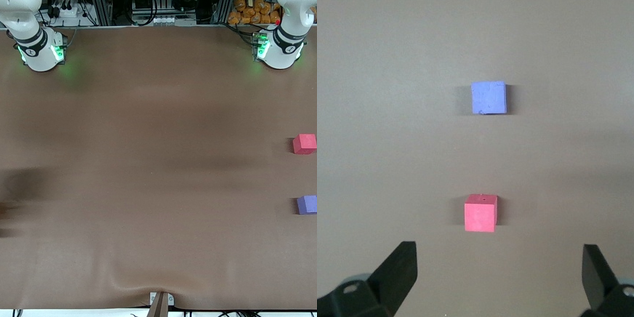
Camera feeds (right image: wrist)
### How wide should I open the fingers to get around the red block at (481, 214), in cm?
6.7 cm

